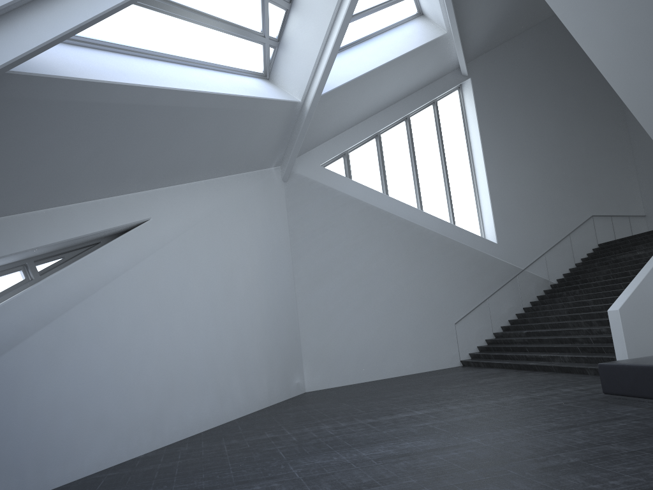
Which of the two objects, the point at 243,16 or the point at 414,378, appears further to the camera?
the point at 414,378

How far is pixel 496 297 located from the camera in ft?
60.0

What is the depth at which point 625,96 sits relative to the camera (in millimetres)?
12826

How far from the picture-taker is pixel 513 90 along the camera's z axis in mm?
20594

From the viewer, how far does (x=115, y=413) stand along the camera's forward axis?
308 inches

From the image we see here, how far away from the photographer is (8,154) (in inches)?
253

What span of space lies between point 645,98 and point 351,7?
6759mm

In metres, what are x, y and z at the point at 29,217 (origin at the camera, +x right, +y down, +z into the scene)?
(-3.85, -0.36, 7.33)

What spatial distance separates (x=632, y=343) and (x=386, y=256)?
7224 millimetres

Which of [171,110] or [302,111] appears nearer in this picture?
[171,110]

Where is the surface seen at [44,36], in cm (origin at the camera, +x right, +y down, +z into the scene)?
(-269, -199, 540)

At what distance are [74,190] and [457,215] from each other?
13584 mm

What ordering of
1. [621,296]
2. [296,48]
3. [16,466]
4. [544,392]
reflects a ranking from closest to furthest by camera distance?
1. [16,466]
2. [544,392]
3. [621,296]
4. [296,48]

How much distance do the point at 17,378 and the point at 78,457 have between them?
1370mm

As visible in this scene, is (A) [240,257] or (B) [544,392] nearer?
(B) [544,392]

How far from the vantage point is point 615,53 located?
11.8 m

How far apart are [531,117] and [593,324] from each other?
9.60 metres

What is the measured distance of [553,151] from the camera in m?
21.0

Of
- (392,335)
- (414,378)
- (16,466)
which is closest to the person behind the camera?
(16,466)

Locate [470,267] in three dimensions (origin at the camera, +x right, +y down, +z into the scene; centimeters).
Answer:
(459, 70, 1799)

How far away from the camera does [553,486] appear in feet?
15.2

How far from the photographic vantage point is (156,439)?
8.56 metres

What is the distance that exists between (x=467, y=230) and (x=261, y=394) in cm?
998
